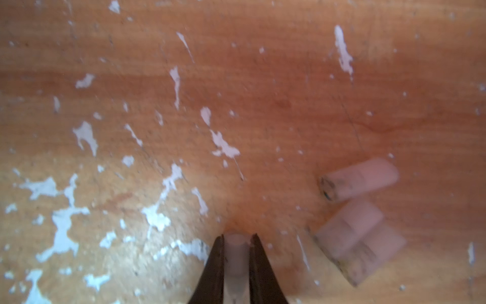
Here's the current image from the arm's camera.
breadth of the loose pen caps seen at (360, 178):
1.6 centimetres
